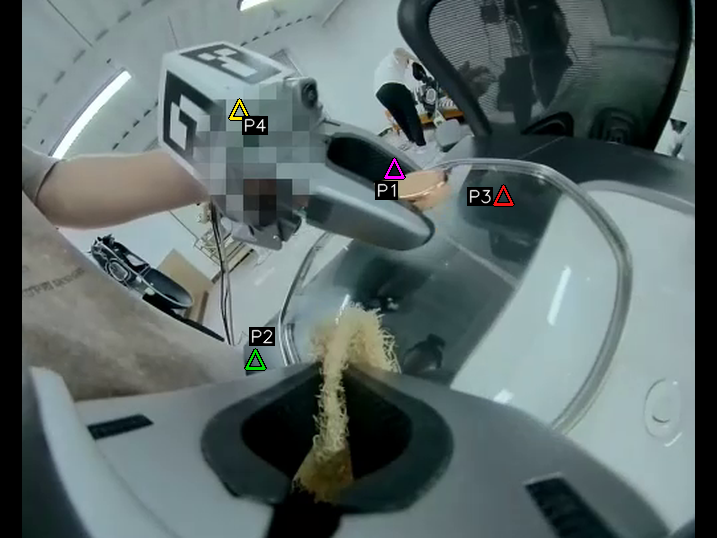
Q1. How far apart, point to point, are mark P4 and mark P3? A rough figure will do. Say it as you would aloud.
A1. Twenty-three centimetres

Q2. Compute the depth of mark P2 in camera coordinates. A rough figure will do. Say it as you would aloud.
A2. Twenty-one centimetres

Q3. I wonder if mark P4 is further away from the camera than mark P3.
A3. No

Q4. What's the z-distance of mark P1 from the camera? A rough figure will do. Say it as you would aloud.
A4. Fifteen centimetres

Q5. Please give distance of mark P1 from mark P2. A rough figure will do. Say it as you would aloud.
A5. Twenty-five centimetres

